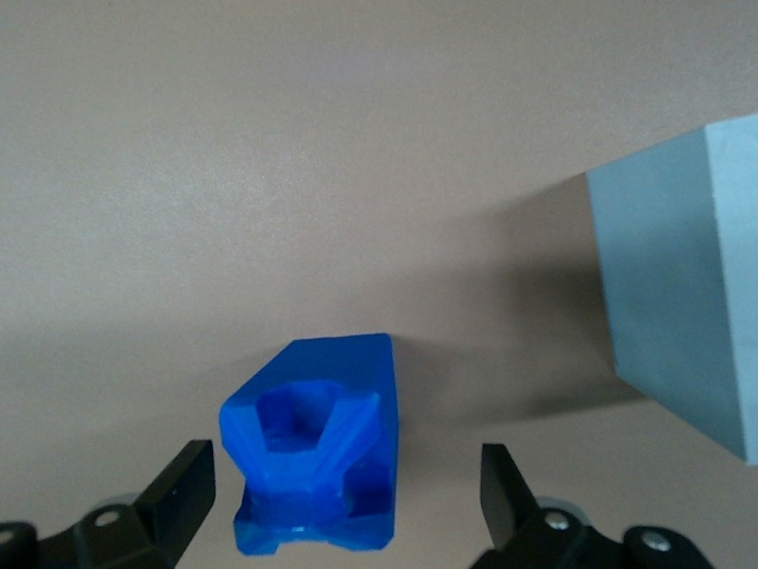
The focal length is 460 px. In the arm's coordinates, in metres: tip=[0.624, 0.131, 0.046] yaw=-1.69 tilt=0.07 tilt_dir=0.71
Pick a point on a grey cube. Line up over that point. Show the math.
Grey cube: pixel (687, 298)
Going straight down, the gripper lands at: (355, 442)
Gap right in the image ≈ 0.103 m
Gap up in the image ≈ 0.049 m
Image right, in the arm's axes = (cos(yaw), sin(yaw)) = (cos(-1.69), sin(-1.69)) = (-0.119, -0.993)
Image up, in the arm's axes = (-sin(yaw), cos(yaw)) = (0.993, -0.119)
Move = gap right * image right + gap up * image up = 0.103 * (-0.119, -0.993) + 0.049 * (0.993, -0.119) = (0.036, -0.108) m
New position = tip + move = (0.624, 0.131) + (0.036, -0.108) = (0.660, 0.023) m
Distance to move = sqrt(0.036^2 + (-0.108)^2) = 0.114 m
Lined up before moving (within 0.02 m)? 0.114 >= 0.02, so no
